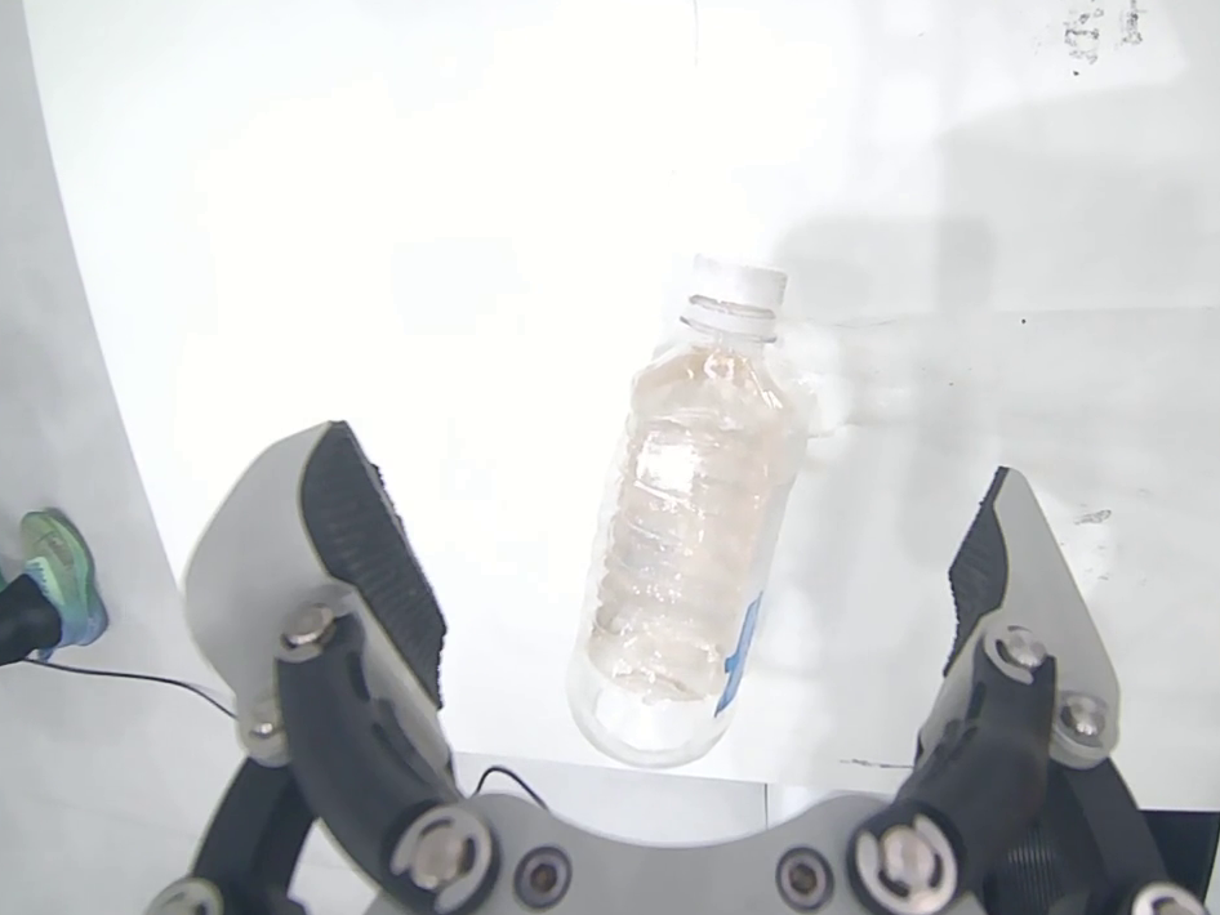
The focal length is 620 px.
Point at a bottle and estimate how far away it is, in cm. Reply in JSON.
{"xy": [717, 436], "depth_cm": 19.5}
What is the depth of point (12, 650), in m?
1.019
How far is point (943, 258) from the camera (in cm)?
21.2
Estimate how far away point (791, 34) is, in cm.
19.7
